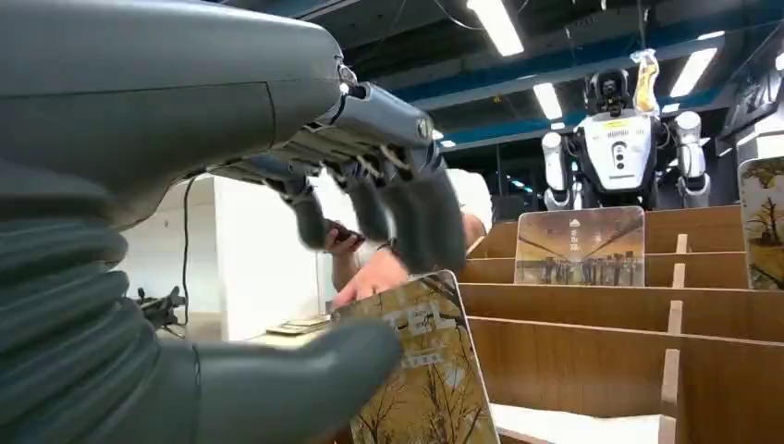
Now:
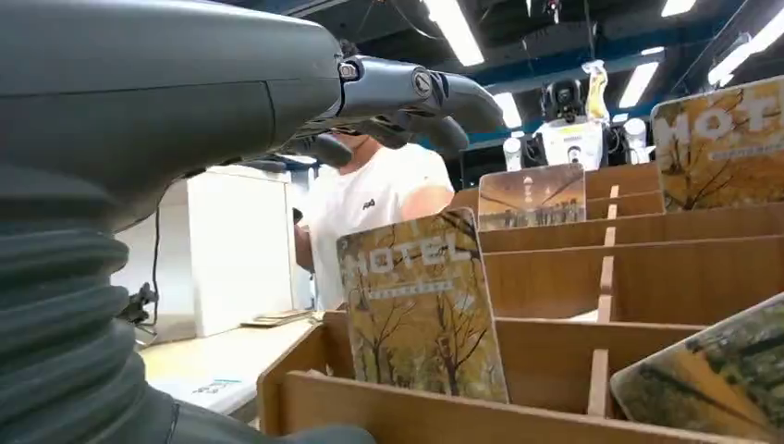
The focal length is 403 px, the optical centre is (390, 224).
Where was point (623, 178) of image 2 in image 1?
[692, 223]
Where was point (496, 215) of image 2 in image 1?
[536, 262]
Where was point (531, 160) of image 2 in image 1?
[571, 156]
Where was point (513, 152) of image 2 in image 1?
[552, 147]
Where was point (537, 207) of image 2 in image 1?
[585, 257]
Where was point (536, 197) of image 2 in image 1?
[584, 245]
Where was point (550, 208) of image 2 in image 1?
[601, 260]
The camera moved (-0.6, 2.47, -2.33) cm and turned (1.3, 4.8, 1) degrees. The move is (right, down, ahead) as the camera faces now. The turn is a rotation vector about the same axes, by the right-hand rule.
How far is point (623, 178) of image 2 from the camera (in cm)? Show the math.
Match in image 1: (692, 223)
Lens distortion: small
Corrected for the turn = (692, 223) rotated by (-1.3, -4.8, -1) degrees = (642, 227)
Disparity in y = 227 - 178 = 49 px
Pixels from centre = 227 - 224 = 3 px
Depth = (focal length · move down - pixels from centre · move ahead) / disparity = (403 · 2.47 - 3 · (-2.33)) / 49 = (995.41 - (-6.99)) / 49 = 1002.4 / 49 = 20.5 cm
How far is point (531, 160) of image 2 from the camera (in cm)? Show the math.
Match in image 1: (571, 156)
Lens distortion: small
Corrected for the turn = (571, 156) rotated by (-1.3, -4.8, -1) degrees = (530, 165)
Disparity in y = 165 - 160 = 5 px, too small to triangulate
Estimated depth ≈ 205.3 cm
